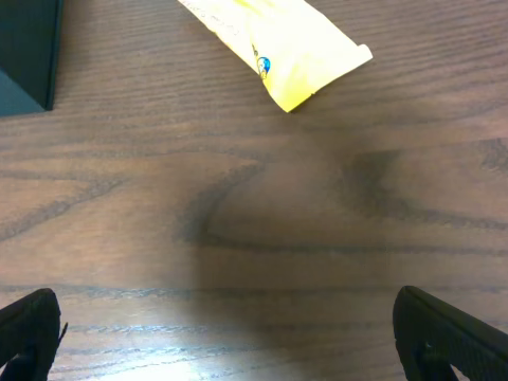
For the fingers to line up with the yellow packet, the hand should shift 1.3 inches right.
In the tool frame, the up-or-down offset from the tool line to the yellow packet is 2.7 inches up.
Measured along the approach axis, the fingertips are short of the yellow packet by 5.3 inches.
